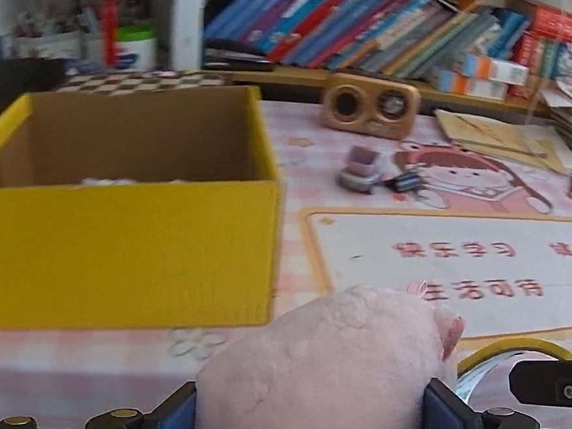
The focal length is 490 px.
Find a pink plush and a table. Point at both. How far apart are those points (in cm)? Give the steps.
Pink plush: pixel (321, 408), depth ≈ 12.1 cm
Table: pixel (52, 376), depth ≈ 30.1 cm
Offset in the image plane ≈ 18.9 cm
Depth offset = 30.1 - 12.1 = 18.0 cm
Straight-line distance = √(offset in the image plane² + depth offset²) = √(18.9² + 18.0²) = 26.1 cm
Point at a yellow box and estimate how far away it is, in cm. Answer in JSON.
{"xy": [111, 238], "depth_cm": 28.9}
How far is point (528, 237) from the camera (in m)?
0.529
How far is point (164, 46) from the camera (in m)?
0.880
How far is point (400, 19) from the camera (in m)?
0.823
